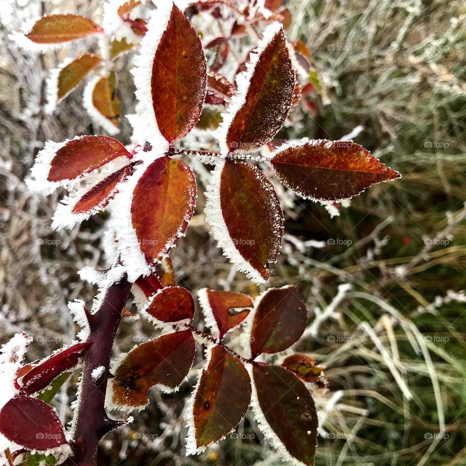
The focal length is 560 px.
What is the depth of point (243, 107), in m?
0.12
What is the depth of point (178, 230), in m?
0.12
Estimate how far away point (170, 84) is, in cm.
12.1
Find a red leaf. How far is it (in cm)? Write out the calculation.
Location: (178, 78)
Opposite edges: (172, 142), (181, 12)
Size in pixels = √((181 − 172)² + (142 − 12)²) = 130 px
Real size ≈ 2.8 cm
Depth = focal length × real size ÷ size in pixels = 560 × 2.8 ÷ 130 = 12.1 cm
